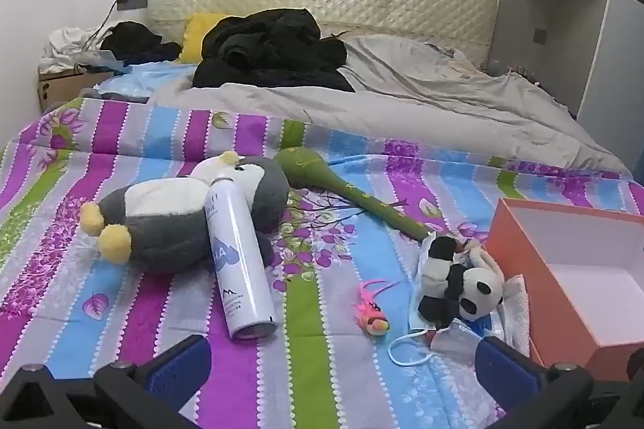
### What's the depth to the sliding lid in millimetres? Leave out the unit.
Sliding lid not visible.

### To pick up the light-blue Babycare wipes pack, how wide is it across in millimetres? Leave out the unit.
Not visible.

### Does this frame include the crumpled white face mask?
Yes.

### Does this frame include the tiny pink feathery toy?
Yes.

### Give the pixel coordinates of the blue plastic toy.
Not found.

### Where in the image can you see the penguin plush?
(181, 225)

